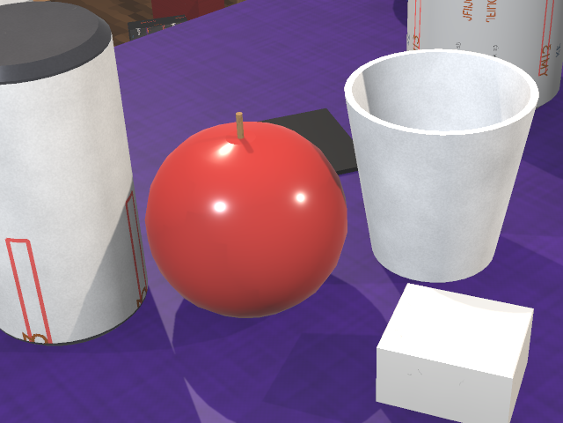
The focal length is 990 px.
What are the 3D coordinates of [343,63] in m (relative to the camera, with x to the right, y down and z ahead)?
(0.038, -0.091, 0.607)

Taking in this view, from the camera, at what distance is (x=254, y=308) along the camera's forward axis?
14.94 inches

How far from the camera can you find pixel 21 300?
38.1cm

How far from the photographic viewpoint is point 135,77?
604mm

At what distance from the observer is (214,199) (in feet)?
1.19

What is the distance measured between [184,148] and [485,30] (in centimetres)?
19.7

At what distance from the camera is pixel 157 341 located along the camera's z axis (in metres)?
0.40

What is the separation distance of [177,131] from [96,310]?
17.6 cm

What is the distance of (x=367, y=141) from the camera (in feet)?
1.28

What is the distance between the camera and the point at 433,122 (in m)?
0.44

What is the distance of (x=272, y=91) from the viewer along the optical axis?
1.901 feet

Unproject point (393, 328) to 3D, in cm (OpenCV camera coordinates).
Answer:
(4.0, 4.2, 35.6)

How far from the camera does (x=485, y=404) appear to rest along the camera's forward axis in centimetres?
34.3

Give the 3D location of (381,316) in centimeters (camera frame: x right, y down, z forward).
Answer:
(4.1, 4.3, 40.3)

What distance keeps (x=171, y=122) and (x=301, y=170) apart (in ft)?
0.64

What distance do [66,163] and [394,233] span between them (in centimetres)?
13.9

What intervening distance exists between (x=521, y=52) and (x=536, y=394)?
21.3cm

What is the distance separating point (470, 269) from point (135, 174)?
182 mm
